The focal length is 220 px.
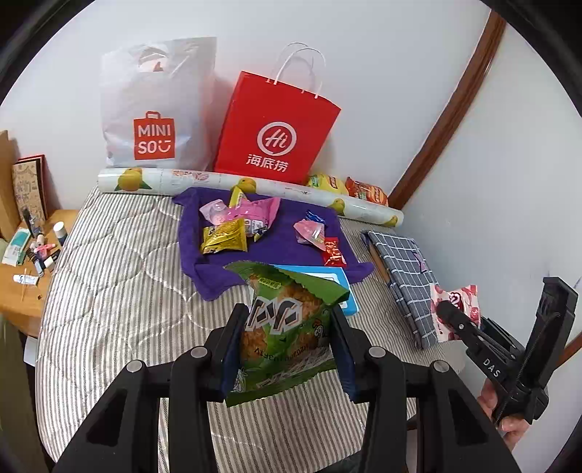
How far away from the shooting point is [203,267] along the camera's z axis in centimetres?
30.4

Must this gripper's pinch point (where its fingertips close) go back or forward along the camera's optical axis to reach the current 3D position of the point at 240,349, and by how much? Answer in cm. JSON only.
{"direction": "back", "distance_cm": 4.3}

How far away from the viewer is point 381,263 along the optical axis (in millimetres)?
530

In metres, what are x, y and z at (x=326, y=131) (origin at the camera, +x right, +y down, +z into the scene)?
(0.089, -0.275, 0.451)

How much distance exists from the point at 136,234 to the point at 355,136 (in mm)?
646

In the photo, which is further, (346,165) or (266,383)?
(346,165)

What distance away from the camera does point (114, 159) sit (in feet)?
1.089

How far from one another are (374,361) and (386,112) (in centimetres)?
74.1

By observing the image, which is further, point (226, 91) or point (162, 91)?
point (226, 91)

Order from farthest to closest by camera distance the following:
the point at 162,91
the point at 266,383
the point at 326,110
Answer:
the point at 326,110
the point at 162,91
the point at 266,383

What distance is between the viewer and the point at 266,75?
0.412 metres

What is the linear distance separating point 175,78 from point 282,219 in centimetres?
37.6

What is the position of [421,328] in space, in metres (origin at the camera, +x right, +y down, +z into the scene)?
(0.295, 0.166, 0.405)

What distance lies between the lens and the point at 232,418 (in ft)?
0.706

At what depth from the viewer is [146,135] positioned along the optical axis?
32.9 cm

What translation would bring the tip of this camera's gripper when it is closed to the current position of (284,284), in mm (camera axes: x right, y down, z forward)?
(-1, -22, -39)

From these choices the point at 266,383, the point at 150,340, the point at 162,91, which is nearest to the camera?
the point at 266,383

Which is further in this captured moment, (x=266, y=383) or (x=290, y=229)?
(x=290, y=229)

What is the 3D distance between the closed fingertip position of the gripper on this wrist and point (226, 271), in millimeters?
209

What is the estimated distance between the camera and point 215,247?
1.169 ft

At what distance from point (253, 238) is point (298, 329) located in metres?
0.361

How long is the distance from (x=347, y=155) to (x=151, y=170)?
1.874ft

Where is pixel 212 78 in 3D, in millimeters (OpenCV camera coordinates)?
(-146, -341, 320)

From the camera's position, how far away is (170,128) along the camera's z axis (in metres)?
0.332

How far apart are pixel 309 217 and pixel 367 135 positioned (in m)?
0.377

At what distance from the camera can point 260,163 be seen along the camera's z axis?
1.591 ft

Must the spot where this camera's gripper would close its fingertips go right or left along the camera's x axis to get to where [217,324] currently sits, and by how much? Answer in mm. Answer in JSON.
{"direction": "left", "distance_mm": 99}
